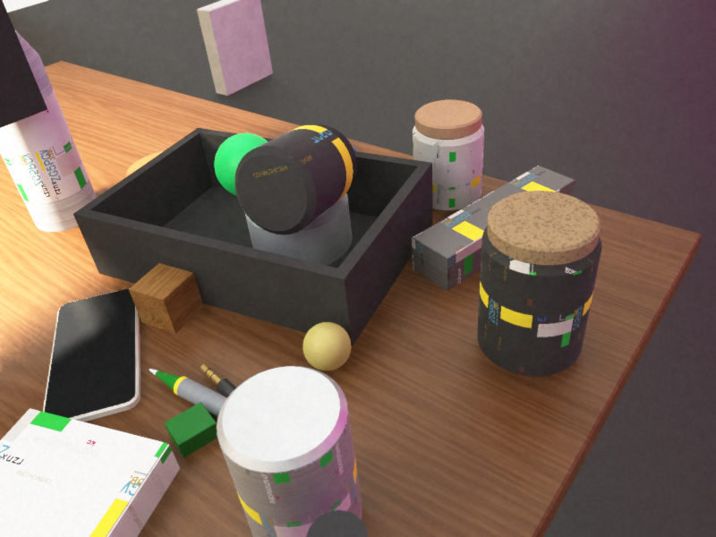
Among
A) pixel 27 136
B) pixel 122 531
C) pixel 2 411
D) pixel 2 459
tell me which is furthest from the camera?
pixel 27 136

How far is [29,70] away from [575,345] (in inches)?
22.42

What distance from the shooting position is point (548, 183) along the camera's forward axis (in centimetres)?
63.9

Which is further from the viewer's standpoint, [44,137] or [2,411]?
[44,137]

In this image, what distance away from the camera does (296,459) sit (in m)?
0.317

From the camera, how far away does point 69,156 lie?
2.269 ft

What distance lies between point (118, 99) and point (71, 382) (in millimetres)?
672

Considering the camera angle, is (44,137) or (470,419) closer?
(470,419)

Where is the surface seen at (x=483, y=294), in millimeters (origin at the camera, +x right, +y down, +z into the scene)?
(97, 20, 473)

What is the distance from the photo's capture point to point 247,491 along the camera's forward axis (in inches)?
13.27

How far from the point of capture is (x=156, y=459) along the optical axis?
0.420m

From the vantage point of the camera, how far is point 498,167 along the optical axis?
2067 mm

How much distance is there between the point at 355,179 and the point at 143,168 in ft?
0.758

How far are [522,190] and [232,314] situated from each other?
31.9 centimetres

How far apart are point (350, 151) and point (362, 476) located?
1.014 ft

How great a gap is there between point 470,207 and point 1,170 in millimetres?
668

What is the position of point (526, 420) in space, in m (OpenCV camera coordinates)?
(0.126, 0.113, 0.455)

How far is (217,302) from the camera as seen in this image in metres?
0.583

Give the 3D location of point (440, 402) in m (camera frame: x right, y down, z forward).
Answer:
(0.064, 0.104, 0.475)

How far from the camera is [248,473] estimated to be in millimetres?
321

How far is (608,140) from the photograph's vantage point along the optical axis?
2156mm

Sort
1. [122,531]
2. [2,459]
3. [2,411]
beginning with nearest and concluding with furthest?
[122,531] < [2,459] < [2,411]
